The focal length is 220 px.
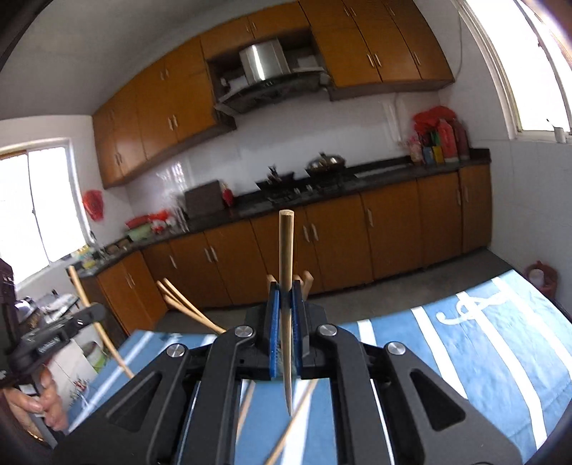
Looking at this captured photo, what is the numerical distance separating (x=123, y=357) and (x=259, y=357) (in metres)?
0.706

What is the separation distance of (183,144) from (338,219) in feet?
4.715

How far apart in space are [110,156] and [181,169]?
2.845 ft

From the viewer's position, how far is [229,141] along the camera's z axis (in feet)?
6.163

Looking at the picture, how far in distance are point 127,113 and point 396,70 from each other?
2.426m

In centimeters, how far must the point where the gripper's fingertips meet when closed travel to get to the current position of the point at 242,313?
170.6

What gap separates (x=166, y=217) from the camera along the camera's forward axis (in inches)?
82.29

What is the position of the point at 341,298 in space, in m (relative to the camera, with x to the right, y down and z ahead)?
(0.406, 0.479, 1.521)

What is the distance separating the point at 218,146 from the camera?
6.255ft

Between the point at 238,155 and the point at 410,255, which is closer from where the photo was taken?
the point at 410,255

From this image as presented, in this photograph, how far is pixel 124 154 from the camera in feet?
5.438

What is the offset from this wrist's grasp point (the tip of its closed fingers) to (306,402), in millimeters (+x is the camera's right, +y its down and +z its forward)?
(34, 249, 161)

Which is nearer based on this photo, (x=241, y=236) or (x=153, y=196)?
(x=241, y=236)

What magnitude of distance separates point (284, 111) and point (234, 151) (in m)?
0.581

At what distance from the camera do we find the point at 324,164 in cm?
147.5

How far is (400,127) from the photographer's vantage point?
63.87 inches

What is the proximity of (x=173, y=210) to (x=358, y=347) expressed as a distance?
2.335 m

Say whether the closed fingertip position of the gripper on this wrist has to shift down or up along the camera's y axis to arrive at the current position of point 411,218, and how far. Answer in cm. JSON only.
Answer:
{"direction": "up", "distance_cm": 13.1}

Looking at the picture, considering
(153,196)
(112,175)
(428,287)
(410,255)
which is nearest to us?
(428,287)

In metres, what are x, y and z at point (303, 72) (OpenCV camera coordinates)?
(0.118, -1.096, 1.220)

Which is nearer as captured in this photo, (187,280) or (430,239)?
(430,239)

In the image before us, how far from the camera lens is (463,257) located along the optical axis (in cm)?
140.0

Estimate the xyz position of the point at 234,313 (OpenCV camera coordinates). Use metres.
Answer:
(-0.427, 0.667, 1.710)

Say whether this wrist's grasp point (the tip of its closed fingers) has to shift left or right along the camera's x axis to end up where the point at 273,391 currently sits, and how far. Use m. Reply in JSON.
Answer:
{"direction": "left", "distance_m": 0.024}

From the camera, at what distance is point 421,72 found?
1.138 meters

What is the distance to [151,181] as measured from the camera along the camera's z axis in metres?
2.112

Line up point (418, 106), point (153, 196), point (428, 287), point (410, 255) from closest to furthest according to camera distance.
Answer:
point (428, 287), point (410, 255), point (418, 106), point (153, 196)
